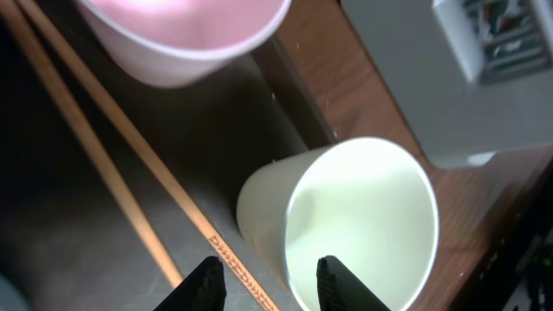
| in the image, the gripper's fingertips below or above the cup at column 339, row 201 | below |
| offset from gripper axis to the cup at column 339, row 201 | 4cm right and 3cm down |
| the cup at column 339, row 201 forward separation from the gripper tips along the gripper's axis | 8cm |
